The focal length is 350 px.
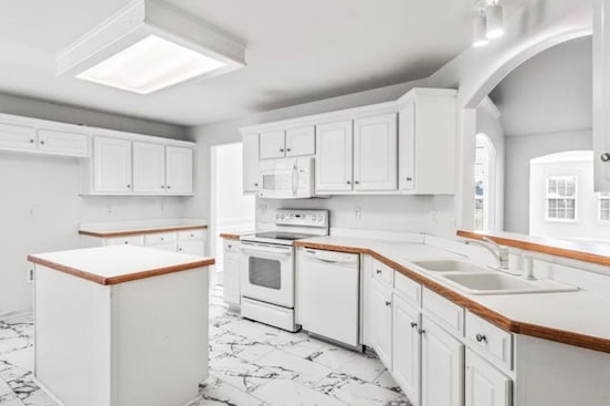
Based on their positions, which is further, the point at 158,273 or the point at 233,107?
the point at 233,107

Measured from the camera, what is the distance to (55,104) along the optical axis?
4.29m

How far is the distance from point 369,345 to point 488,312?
1685 millimetres

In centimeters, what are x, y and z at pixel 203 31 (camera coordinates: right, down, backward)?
(-63, -107, -224)

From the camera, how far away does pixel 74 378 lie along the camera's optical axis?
2.12m

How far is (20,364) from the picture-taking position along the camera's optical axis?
2820 millimetres

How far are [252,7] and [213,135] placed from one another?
3.30 metres

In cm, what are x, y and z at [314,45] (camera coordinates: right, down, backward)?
(7, -116, -261)

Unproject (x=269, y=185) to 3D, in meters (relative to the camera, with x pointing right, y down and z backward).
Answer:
(-0.40, -0.20, -4.02)

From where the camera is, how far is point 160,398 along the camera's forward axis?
209 centimetres

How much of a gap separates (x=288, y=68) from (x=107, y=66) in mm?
1366

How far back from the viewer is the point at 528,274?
176cm

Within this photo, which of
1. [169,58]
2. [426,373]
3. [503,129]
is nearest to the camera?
[426,373]

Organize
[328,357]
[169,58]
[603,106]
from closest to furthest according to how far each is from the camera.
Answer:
[603,106]
[169,58]
[328,357]

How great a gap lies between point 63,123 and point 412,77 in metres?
3.88

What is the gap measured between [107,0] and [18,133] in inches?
100

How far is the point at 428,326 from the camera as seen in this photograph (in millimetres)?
1824

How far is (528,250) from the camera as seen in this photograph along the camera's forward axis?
6.13 feet

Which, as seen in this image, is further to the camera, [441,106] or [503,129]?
[503,129]

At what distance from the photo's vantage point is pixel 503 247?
1.99m

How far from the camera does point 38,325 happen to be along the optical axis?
2.46 metres

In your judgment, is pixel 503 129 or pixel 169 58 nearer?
pixel 169 58

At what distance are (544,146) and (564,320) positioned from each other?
498cm
